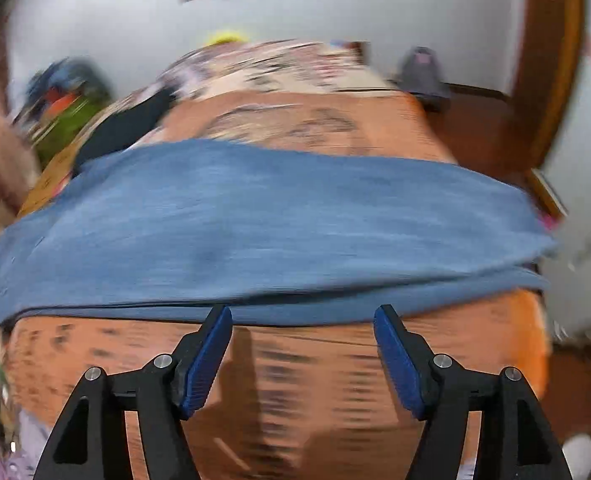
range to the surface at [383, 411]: 10.6 cm
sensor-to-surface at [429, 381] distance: 6.2 cm
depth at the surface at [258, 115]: 34.2 cm
